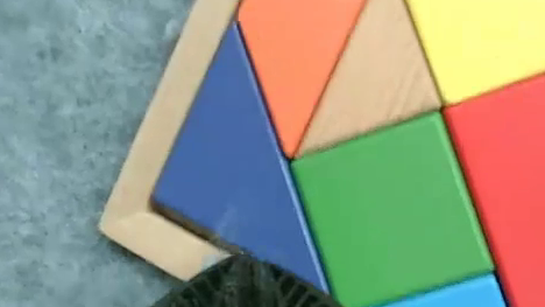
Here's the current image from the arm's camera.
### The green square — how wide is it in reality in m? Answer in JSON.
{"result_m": 0.034}

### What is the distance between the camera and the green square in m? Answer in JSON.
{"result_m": 0.114}

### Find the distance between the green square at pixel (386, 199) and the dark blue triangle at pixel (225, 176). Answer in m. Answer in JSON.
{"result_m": 0.037}

